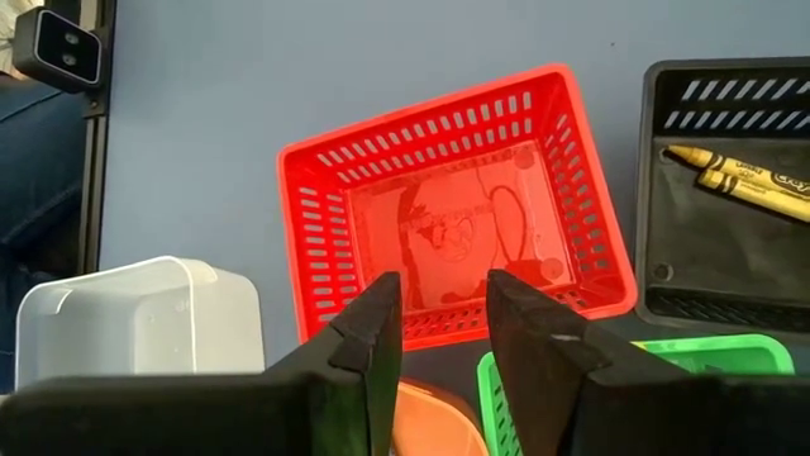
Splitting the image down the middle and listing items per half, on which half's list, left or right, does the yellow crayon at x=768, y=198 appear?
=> Right
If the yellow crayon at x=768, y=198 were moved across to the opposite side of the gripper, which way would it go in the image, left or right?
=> Left
